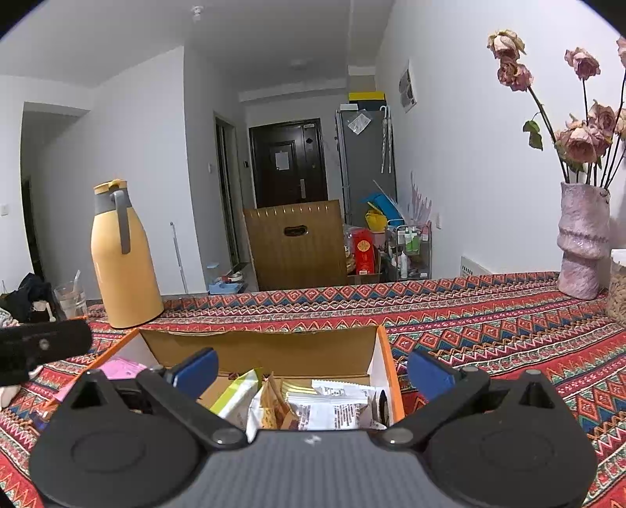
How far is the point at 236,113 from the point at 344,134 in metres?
2.081

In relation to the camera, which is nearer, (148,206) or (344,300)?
(344,300)

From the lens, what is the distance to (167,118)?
2235mm

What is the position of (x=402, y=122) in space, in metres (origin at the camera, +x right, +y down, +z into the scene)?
(0.756, -1.367, 2.139)

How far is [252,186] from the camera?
14.816 ft

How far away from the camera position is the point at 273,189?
4593 millimetres

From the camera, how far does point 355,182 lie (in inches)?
110.99

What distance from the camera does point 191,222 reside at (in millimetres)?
2579

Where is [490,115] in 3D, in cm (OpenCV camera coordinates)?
(70.2, -66.6, 86.5)

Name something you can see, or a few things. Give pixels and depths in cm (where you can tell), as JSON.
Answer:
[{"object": "jar", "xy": [619, 289]}, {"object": "open cardboard box", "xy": [259, 345], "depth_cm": 33.0}]

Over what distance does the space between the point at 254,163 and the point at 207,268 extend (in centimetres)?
244.3

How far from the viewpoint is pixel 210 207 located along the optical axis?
2950 millimetres

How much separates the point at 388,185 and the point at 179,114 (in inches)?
86.98

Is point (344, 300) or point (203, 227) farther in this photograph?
point (203, 227)

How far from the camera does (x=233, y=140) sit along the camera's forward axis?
11.896ft

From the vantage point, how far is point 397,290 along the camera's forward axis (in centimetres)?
58.1

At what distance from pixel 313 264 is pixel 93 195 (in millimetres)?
2960

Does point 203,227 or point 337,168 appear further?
point 337,168
